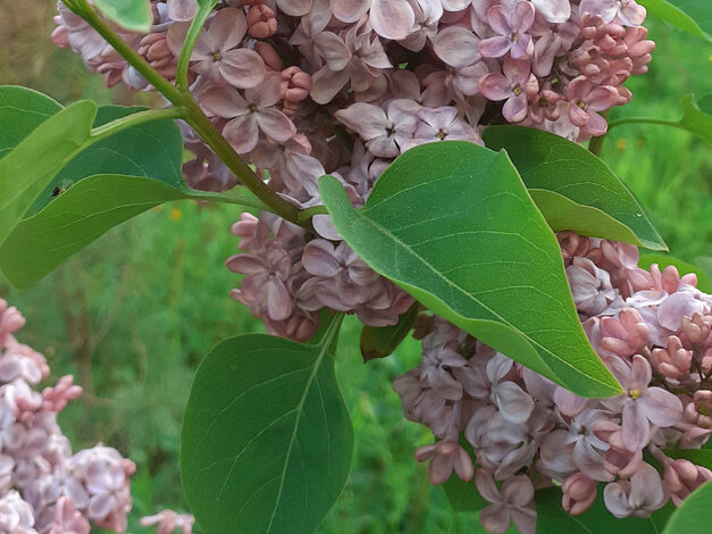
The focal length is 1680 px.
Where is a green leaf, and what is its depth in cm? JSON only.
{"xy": [474, 255], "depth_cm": 29.9}
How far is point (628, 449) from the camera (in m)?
0.305
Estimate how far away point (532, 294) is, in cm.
29.0
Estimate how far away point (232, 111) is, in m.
0.320
